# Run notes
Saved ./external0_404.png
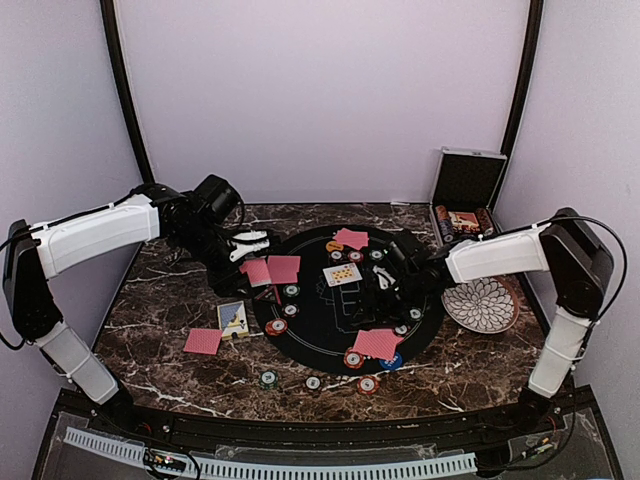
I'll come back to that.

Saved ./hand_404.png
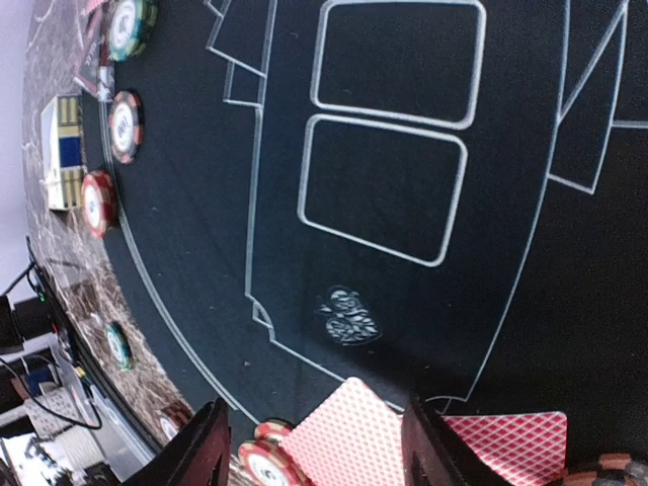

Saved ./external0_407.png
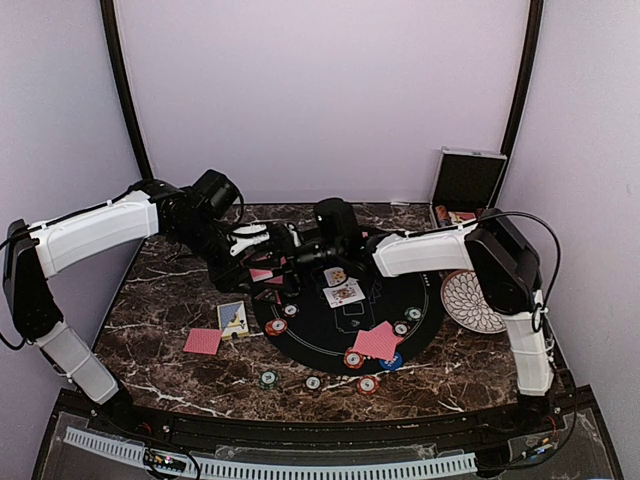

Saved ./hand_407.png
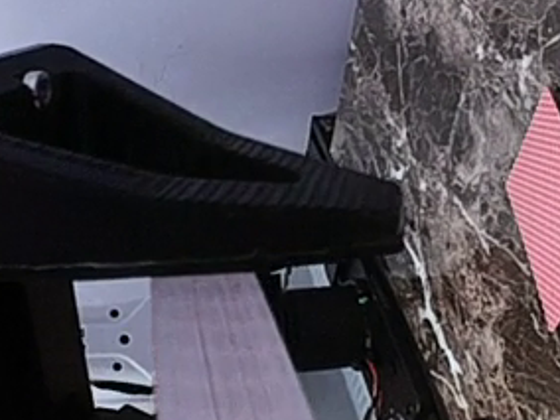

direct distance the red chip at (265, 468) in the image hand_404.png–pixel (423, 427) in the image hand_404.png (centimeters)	10.3
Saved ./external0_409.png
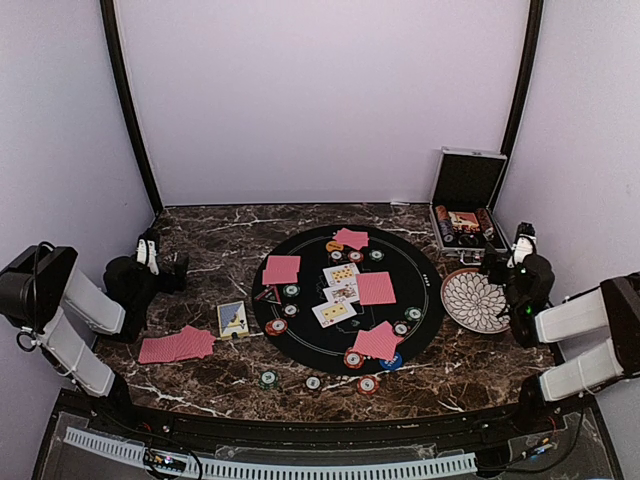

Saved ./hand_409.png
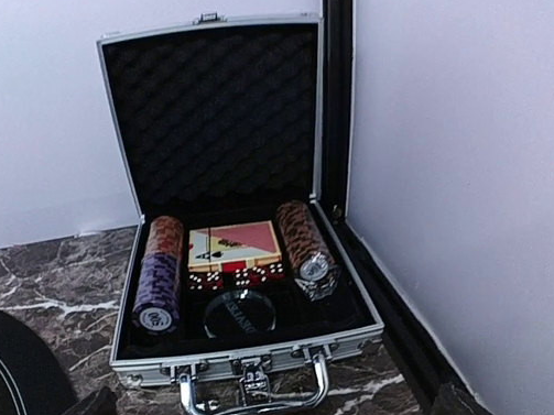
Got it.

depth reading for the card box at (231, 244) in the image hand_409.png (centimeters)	37.0
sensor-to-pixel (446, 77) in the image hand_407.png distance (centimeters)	37.8
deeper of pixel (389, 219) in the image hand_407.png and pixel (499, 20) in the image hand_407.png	pixel (499, 20) in the image hand_407.png
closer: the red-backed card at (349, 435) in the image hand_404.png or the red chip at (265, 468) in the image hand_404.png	red-backed card
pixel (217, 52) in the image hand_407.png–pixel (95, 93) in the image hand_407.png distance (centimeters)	46.5
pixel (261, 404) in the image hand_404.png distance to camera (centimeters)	14.4
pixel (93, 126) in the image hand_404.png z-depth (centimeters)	19.4
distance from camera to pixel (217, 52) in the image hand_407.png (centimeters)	56.5
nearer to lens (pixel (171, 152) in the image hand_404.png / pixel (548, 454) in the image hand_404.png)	pixel (548, 454) in the image hand_404.png
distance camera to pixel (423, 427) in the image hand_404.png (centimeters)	7.5
